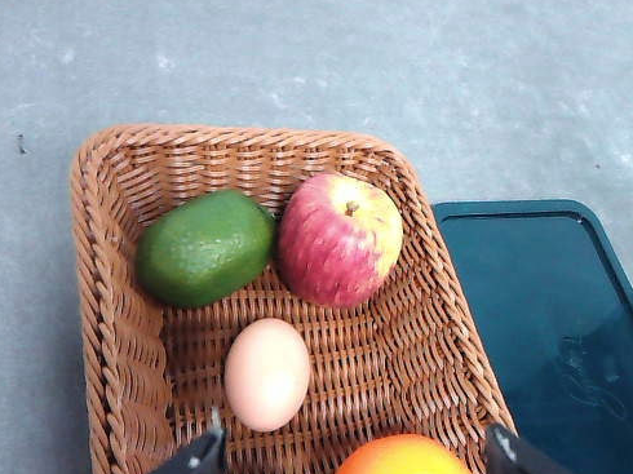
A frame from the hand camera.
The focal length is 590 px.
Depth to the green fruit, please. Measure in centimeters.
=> ~30.2 centimeters.
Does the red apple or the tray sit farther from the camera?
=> The tray.
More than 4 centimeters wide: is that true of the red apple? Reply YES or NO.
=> YES.
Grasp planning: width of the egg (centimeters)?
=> ~4.3 centimeters.
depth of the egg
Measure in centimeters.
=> ~29.4 centimeters.
